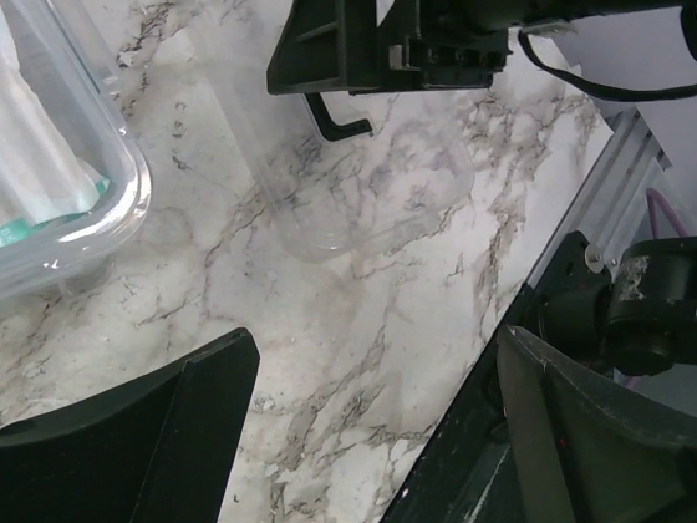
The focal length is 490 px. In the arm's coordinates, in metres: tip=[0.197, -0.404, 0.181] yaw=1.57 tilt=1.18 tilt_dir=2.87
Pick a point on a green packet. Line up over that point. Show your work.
Green packet: pixel (14, 232)
Going straight down, the gripper lands at: (228, 360)
Offset right in the picture ≈ -0.096 m
Offset up in the picture ≈ 0.030 m
Picture right, in the arm's axes = (cos(yaw), sin(yaw)) = (cos(1.57), sin(1.57)) = (0.001, 1.000)
Picture up, in the arm's axes = (-sin(yaw), cos(yaw)) = (-1.000, 0.001)
Move = offset right × picture right + offset up × picture up = -0.096 × (0.001, 1.000) + 0.030 × (-1.000, 0.001) = (-0.030, -0.096) m
New position = tip + move = (0.197, -0.404) + (-0.030, -0.096) = (0.167, -0.500) m
Length of the move = √((-0.030)² + (-0.096)²) = 0.101 m
Lined up to begin with (within 0.02 m)? 0.101 ≥ 0.02, so no
